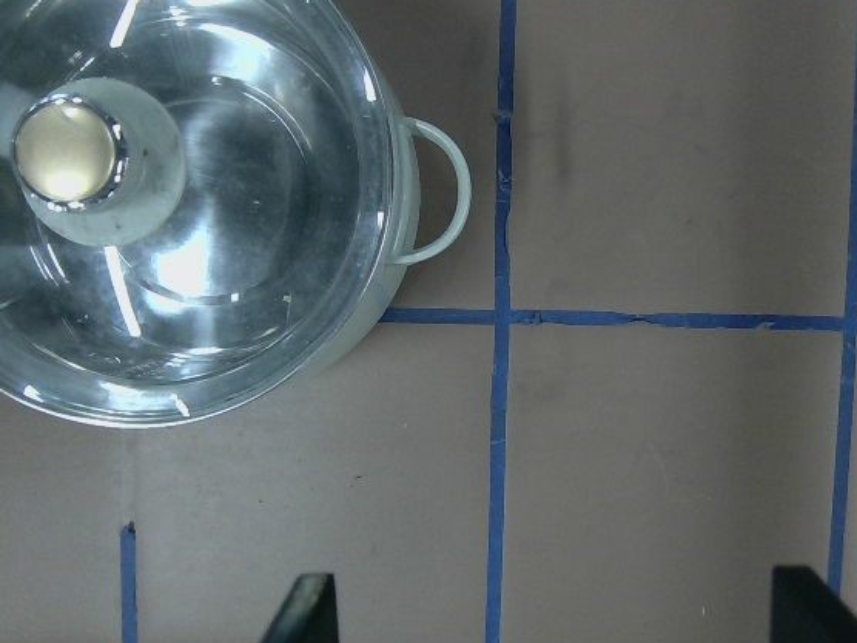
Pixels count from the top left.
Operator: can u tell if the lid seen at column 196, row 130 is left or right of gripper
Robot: I'm going with left.
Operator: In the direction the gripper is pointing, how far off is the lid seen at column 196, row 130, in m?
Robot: 0.262 m ahead.
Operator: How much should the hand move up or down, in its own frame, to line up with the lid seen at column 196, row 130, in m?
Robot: Move the gripper 0.141 m up.
